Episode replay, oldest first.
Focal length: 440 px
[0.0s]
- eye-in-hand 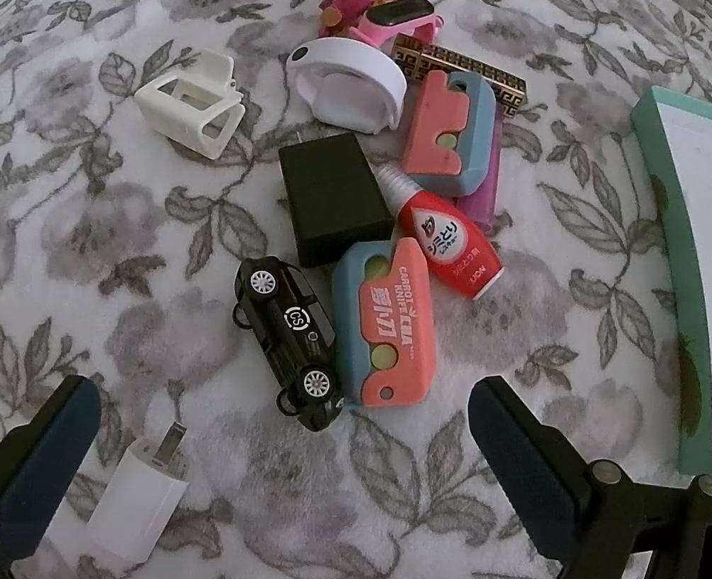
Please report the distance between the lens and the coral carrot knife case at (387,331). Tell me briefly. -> About 18 centimeters.
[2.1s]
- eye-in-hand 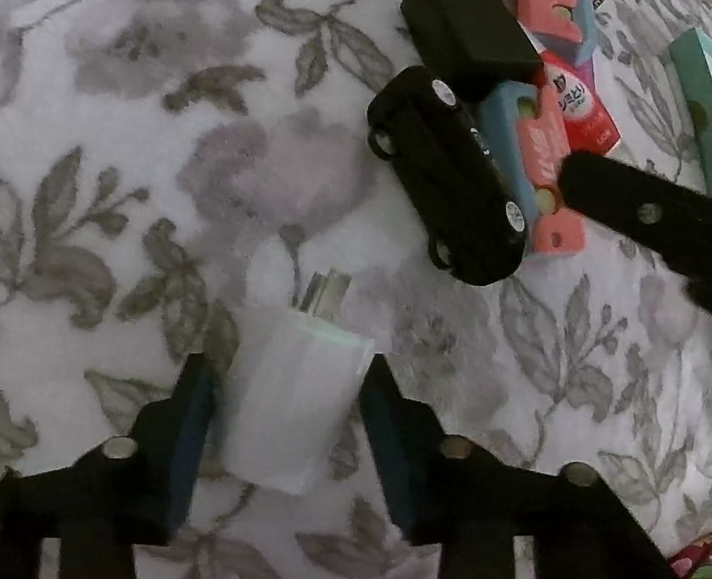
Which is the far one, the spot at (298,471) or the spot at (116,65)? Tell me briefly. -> The spot at (116,65) sits farther back.
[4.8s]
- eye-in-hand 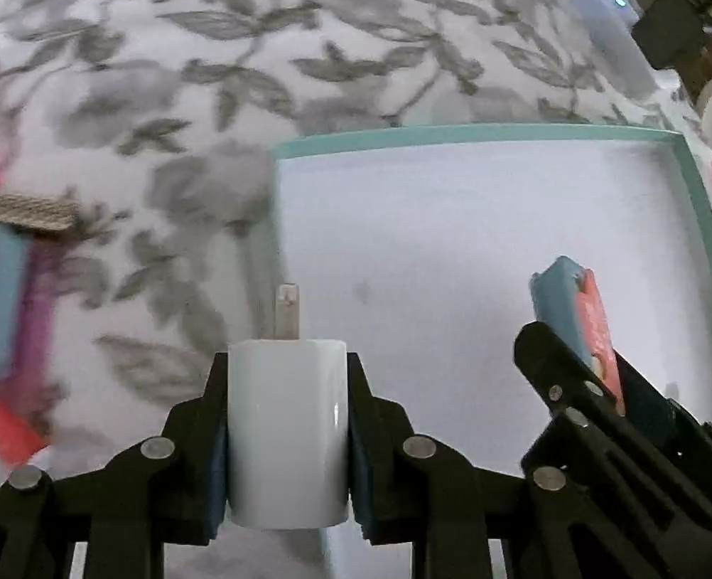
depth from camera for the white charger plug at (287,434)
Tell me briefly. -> 9 centimeters, roughly.
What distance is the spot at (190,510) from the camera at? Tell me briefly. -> About 7 centimeters from the camera.
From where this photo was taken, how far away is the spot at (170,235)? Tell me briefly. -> 19 centimeters or so.
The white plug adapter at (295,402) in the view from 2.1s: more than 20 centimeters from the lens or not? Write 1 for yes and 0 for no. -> 0
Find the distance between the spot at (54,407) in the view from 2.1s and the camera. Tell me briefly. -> I'd estimate 12 centimeters.
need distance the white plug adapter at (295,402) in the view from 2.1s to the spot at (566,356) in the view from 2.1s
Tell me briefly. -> Roughly 12 centimeters.
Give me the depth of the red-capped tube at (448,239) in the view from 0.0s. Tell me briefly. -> Its depth is about 19 centimeters.
